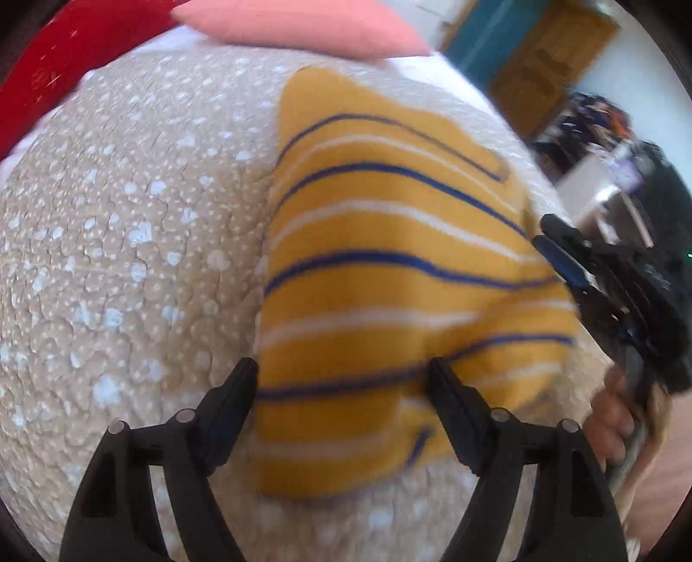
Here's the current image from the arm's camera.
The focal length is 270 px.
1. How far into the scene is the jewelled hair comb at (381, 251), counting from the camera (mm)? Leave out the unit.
can't see any jewelled hair comb
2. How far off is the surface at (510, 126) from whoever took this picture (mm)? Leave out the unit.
1833
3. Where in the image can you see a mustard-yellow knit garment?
(389, 260)
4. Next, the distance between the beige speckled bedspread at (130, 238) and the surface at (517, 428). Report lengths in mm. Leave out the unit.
216
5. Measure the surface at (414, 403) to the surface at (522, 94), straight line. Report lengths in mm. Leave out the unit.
2990
